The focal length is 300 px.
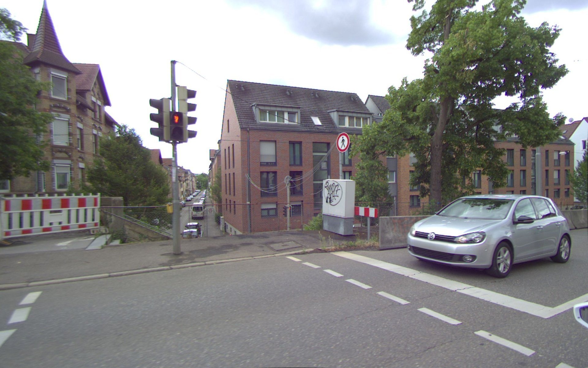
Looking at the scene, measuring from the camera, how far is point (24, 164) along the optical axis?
11229mm

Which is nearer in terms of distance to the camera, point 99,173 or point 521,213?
point 521,213

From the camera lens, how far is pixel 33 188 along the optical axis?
21088 mm

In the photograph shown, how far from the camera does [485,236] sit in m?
5.58

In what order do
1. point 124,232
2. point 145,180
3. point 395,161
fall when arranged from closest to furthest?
point 124,232 < point 145,180 < point 395,161

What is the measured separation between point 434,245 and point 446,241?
0.25 metres

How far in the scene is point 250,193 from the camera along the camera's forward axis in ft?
90.1

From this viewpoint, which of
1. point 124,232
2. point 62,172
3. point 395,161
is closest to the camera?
point 124,232

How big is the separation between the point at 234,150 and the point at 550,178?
1872 inches

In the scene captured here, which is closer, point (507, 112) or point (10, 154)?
point (10, 154)

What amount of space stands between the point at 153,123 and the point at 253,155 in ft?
70.3

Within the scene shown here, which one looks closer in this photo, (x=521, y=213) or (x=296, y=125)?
(x=521, y=213)

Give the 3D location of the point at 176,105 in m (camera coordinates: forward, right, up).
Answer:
(6.44, -2.56, 1.66)

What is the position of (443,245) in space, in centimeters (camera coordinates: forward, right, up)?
(602, 294, -113)

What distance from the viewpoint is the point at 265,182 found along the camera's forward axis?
32.1 m

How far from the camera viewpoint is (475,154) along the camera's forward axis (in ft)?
46.5

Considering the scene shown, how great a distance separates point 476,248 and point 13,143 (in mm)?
12614

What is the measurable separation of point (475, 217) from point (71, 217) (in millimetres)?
11418

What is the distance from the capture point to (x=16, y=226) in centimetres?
718

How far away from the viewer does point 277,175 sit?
2839 cm

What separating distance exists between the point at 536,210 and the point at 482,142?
11.0 m

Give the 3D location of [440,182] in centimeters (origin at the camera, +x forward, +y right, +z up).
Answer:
(1837, 877, 24)

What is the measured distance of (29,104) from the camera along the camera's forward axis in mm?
9540
